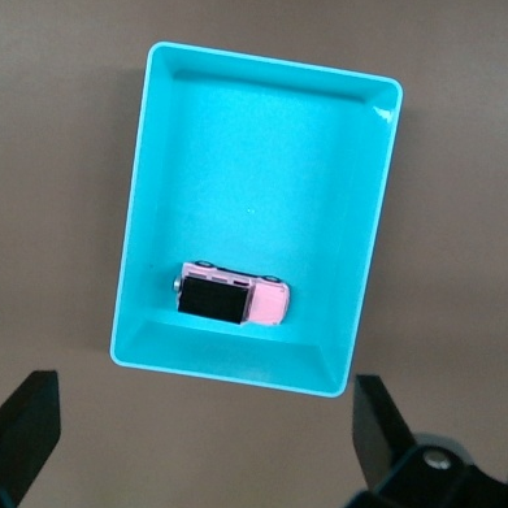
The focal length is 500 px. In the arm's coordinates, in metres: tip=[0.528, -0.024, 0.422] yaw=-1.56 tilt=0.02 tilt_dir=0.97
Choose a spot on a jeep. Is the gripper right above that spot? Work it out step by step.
Jeep: pixel (234, 298)
Where the gripper would land: (237, 215)
Error right in the image ≈ -0.004 m
Error up in the image ≈ -0.084 m
Image right, in the arm's axes = (cos(yaw), sin(yaw)) = (cos(-1.56), sin(-1.56)) = (0.011, -1.000)
Image up, in the arm's axes = (-sin(yaw), cos(yaw)) = (1.000, 0.011)
Move = error right * image right + error up * image up = -0.004 * (0.011, -1.000) + (-0.084) * (1.000, 0.011) = (-0.084, 0.003) m
Goal = tip + move = (0.528, -0.024) + (-0.084, 0.003) = (0.444, -0.021) m
Distance to move = sqrt((-0.084)^2 + 0.003^2) = 0.084 m
Lined up (within 0.02 m)? 0.084 >= 0.02, so no
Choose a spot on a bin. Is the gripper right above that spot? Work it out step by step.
Bin: pixel (138, 215)
Where the gripper would land: (237, 215)
Error right in the image ≈ -0.101 m
Error up in the image ≈ 0.010 m
Image right, in the arm's axes = (cos(yaw), sin(yaw)) = (cos(-1.56), sin(-1.56)) = (0.011, -1.000)
Image up, in the arm's axes = (-sin(yaw), cos(yaw)) = (1.000, 0.011)
Move = error right * image right + error up * image up = -0.101 * (0.011, -1.000) + 0.010 * (1.000, 0.011) = (0.009, 0.101) m
Goal = tip + move = (0.528, -0.024) + (0.009, 0.101) = (0.537, 0.077) m
Distance to move = sqrt(0.009^2 + 0.101^2) = 0.101 m
Lined up (within 0.02 m)? 0.101 >= 0.02, so no
